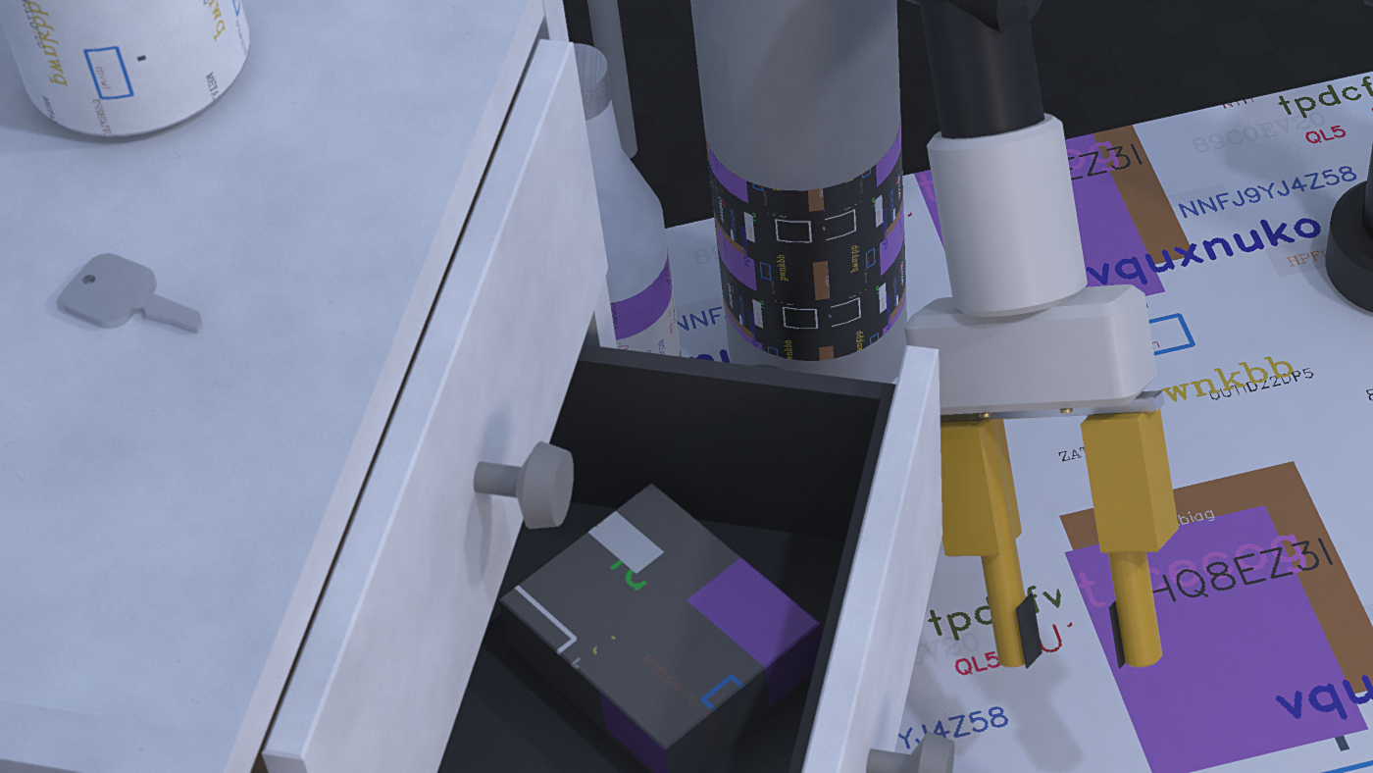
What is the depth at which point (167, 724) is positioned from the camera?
0.730 m

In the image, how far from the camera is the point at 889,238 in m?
1.257

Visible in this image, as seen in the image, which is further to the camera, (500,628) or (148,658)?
(500,628)

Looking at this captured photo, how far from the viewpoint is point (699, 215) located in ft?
8.907

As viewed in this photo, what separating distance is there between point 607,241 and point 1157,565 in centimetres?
29.2

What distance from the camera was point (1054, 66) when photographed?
9.213 feet

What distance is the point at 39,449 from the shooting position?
2.610ft

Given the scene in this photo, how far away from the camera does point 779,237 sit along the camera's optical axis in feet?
4.037

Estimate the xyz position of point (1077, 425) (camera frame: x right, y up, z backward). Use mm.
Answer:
(186, -18, -1305)

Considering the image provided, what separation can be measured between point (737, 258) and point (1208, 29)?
1.674 metres

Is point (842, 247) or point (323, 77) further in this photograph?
point (842, 247)

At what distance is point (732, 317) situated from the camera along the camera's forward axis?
1.305m

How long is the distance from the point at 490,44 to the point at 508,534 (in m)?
0.162

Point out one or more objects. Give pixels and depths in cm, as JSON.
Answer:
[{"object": "box", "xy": [662, 635], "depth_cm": 102.1}]

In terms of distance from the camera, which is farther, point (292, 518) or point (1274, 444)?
point (1274, 444)

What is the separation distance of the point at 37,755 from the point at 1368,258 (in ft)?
2.570

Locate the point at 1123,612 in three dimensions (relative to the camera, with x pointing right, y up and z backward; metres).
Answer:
(0.172, -0.089, -1.085)

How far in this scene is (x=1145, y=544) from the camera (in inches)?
41.98
